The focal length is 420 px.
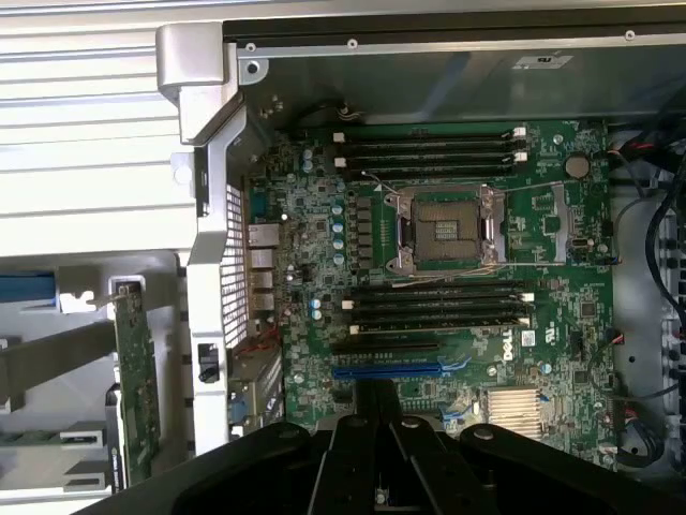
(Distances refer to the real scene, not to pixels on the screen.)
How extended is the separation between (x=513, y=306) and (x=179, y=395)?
11.90 inches

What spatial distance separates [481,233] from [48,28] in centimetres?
41.9

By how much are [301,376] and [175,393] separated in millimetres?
119

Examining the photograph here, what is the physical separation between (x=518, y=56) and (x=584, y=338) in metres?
0.243

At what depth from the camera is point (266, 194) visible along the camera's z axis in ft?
1.159

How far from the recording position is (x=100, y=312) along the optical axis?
374 millimetres

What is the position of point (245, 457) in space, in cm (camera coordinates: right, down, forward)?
(-2.1, 4.2, 8.9)

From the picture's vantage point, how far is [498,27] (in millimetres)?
206

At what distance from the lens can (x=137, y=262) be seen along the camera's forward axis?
0.375 meters

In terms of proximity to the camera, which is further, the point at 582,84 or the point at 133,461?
the point at 133,461

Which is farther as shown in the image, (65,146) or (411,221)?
(65,146)

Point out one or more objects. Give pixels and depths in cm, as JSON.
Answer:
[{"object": "motherboard", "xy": [450, 268], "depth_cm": 35.5}, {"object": "gpu", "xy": [132, 376], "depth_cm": 31.1}]

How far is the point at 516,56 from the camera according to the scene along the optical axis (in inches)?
9.23

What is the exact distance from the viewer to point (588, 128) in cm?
35.4

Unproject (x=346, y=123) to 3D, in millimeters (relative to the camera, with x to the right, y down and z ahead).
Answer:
(4, -115, 350)

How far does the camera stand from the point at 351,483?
0.078 metres

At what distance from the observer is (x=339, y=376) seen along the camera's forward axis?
353 mm
